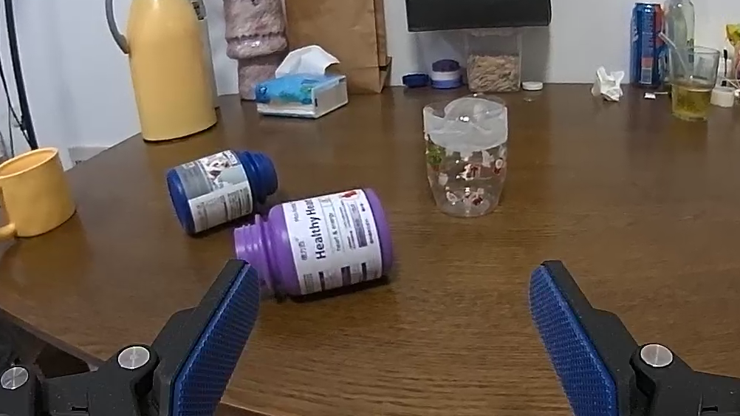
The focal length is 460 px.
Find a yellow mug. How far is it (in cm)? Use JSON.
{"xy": [30, 183], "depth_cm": 37.2}
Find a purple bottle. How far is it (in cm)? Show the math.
Location: (321, 243)
Edges: (304, 199), (322, 291)
Apparent size = sqrt((322 - 304)^2 + (291 - 199)^2) = 94 px
Actual size: about 6.2 cm
Distance from the camera = focal length * actual size / apparent size = 460 * 6.2 / 94 = 30.3 cm
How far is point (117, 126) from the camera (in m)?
1.191
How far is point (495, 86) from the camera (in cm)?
81.0
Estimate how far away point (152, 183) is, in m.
0.519
